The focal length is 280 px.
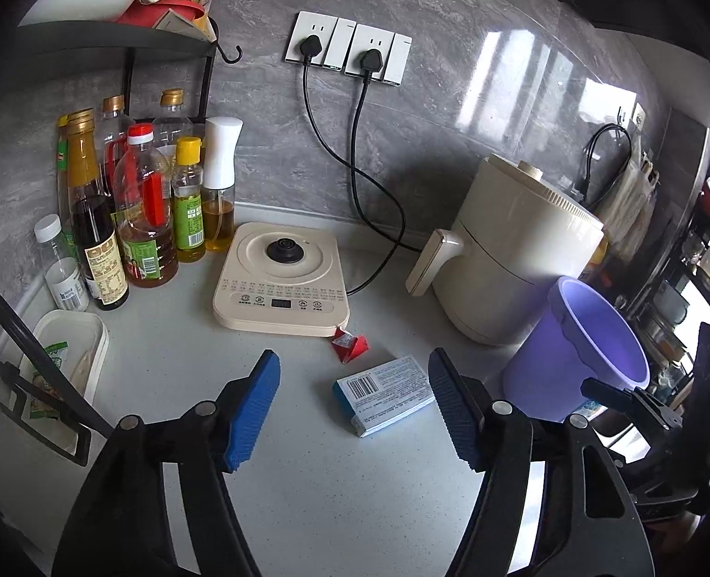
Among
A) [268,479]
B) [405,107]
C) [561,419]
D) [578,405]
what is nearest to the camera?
[268,479]

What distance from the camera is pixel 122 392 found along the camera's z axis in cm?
20.5

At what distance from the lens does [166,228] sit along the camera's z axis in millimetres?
301

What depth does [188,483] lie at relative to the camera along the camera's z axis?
44 mm

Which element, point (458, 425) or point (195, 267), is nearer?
point (458, 425)

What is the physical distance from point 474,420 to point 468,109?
1.600 ft

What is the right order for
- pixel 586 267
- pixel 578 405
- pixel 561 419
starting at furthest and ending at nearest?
pixel 586 267
pixel 561 419
pixel 578 405

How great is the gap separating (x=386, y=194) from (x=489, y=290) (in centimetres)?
21.8

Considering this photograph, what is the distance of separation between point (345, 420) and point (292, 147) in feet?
1.30

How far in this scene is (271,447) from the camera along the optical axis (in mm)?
227

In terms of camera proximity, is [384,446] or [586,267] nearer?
[384,446]

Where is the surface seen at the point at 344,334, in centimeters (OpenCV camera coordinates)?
(-1.2, 5.6, 33.9)

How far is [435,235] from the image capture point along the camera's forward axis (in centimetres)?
37.8

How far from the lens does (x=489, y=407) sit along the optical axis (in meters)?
0.07

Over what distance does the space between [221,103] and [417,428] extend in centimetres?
52.4

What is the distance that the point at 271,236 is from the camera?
0.44 metres

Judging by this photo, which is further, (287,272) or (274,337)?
(287,272)

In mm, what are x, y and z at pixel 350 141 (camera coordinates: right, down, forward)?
(-6, -235, 407)

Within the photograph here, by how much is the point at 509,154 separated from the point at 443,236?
0.27m

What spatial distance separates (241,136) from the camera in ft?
1.23

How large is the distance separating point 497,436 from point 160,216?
0.37 metres

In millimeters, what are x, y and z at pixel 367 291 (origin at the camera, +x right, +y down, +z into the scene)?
(19, 5, 441)

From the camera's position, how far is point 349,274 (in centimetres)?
45.9
